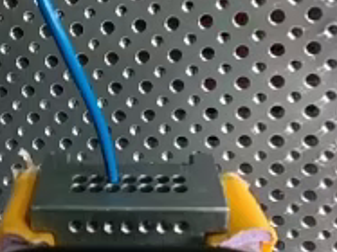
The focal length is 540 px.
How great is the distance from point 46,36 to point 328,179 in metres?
0.20

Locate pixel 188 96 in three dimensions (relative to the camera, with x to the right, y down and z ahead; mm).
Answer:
(12, -19, 344)

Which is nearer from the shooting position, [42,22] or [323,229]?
[42,22]

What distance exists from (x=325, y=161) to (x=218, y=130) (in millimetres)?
69

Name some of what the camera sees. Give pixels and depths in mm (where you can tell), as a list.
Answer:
- perforated table (321, 62): 326 mm
- blue cable (56, 31)
- dark grey connector (128, 204)

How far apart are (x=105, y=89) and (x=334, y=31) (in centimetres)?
14.1

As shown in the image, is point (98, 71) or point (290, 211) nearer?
point (98, 71)

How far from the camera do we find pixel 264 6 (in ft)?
1.03

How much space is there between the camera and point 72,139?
0.37m

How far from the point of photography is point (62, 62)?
34.2 centimetres

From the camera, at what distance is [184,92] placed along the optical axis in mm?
343

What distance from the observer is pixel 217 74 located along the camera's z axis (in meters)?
0.34

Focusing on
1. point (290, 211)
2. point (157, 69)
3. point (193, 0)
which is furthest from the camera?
point (290, 211)

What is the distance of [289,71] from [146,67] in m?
0.09

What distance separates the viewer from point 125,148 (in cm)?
36.7

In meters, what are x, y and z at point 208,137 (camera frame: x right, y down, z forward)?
(0.026, 0.008, 0.357)

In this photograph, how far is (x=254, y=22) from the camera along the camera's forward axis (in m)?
0.32

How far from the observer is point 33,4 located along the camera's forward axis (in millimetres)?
328
